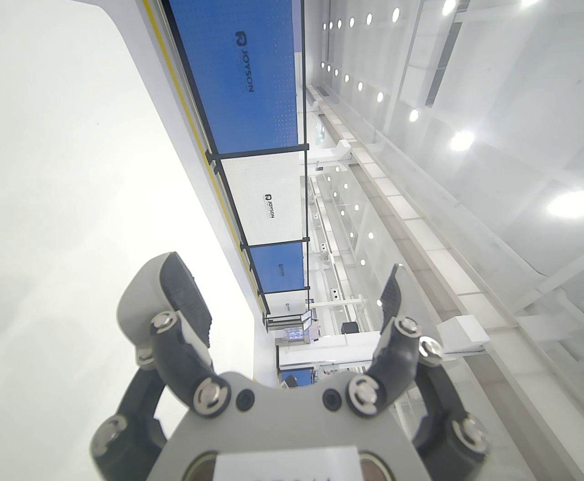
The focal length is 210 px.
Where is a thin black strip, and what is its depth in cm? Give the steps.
Pixel: (299, 147)
Opposite edges: (213, 157), (309, 146)
Size in the image = √((309 - 213)² + (157 - 146)²) = 97 px
Physical size ≈ 98.0 cm
Depth = focal length × physical size / size in the image = 210 × 98.0 / 97 = 212.2 cm
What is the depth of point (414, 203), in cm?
443.7
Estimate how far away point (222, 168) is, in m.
2.14
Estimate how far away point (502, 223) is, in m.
3.05
